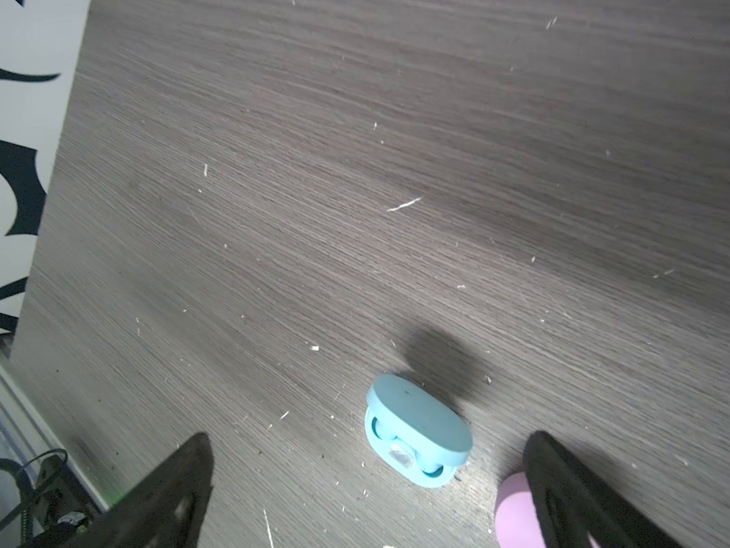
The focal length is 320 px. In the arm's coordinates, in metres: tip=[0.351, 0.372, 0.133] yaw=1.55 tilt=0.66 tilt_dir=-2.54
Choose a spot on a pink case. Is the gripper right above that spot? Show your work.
Pink case: at (515, 513)
Spot straight below the gripper: (453, 363)
Gap right in the picture ≈ 0.034 m
Gap up in the picture ≈ -0.062 m
Picture right, in the arm's axes = (cos(yaw), sin(yaw)) = (cos(1.55), sin(1.55)) = (0.021, 1.000)
Picture up, in the arm's axes = (-sin(yaw), cos(yaw)) = (-1.000, 0.021)
Move = gap right * picture right + gap up * picture up = 0.034 * (0.021, 1.000) + (-0.062) * (-1.000, 0.021) = (0.063, 0.033) m
New position = tip + move = (0.351, 0.372) + (0.063, 0.033) = (0.414, 0.405) m
Distance to move = sqrt(0.063^2 + 0.033^2) = 0.071 m
Lined up (within 0.02 m)? 0.071 >= 0.02, so no
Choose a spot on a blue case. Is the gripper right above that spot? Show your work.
Blue case: at (417, 434)
Spot straight below the gripper: (453, 363)
Gap right in the picture ≈ -0.008 m
Gap up in the picture ≈ -0.022 m
Picture right, in the arm's axes = (cos(yaw), sin(yaw)) = (cos(1.55), sin(1.55)) = (0.021, 1.000)
Picture up, in the arm's axes = (-sin(yaw), cos(yaw)) = (-1.000, 0.021)
Move = gap right * picture right + gap up * picture up = -0.008 * (0.021, 1.000) + (-0.022) * (-1.000, 0.021) = (0.022, -0.008) m
New position = tip + move = (0.351, 0.372) + (0.022, -0.008) = (0.373, 0.364) m
Distance to move = sqrt(0.022^2 + (-0.008)^2) = 0.023 m
Lined up (within 0.02 m)? 0.023 >= 0.02, so no
